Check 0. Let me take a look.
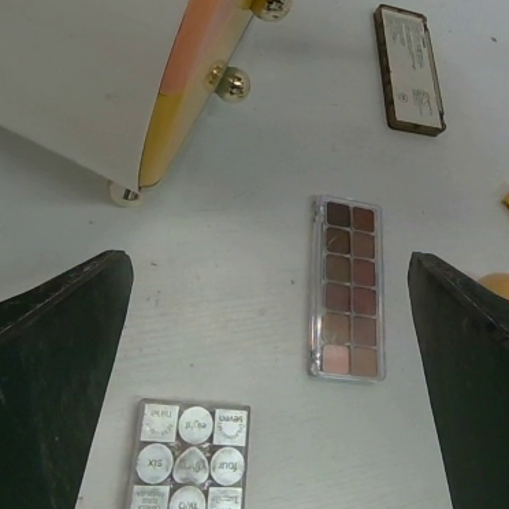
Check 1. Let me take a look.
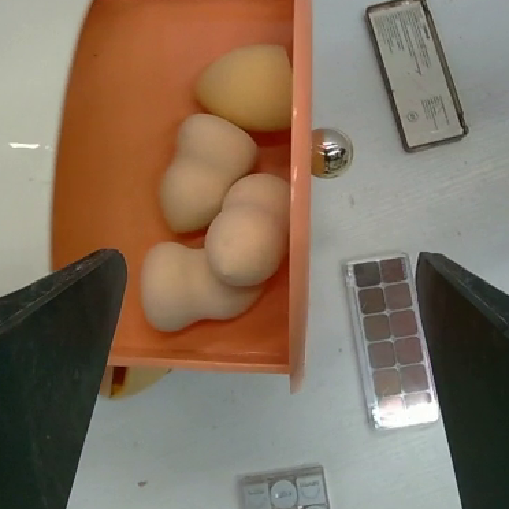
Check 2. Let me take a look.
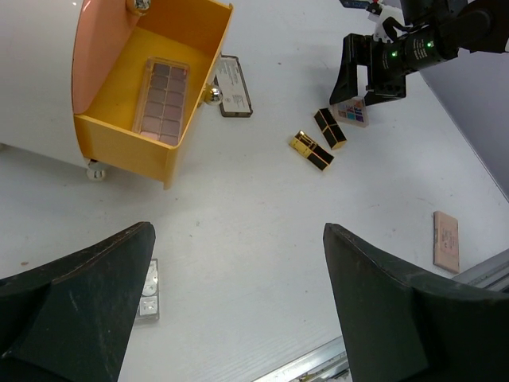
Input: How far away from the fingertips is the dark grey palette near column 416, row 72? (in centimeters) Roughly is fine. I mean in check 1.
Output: Looks like 34 centimeters.
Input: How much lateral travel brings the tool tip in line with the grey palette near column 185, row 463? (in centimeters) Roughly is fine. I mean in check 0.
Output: It's 5 centimeters left.
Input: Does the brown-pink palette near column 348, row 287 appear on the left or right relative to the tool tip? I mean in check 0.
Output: Should be right.
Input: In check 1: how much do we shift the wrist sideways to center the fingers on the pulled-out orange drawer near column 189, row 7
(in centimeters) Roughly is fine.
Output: Should be 5 centimeters left.
